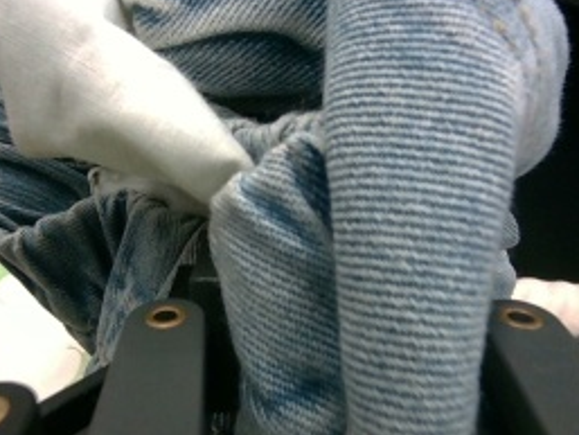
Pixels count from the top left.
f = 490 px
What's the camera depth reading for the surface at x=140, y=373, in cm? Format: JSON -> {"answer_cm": 6.3}
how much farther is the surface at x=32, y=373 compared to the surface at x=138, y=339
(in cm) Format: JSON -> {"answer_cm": 38.9}
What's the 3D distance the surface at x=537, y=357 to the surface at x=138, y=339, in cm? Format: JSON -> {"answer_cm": 5.5}
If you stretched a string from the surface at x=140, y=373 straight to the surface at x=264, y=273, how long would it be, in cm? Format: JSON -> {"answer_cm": 2.1}
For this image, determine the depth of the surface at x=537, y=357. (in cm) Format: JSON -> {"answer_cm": 6.8}
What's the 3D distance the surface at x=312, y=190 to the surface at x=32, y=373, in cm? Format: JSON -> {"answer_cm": 48.6}
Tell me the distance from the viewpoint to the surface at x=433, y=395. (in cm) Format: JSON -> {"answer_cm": 5.9}
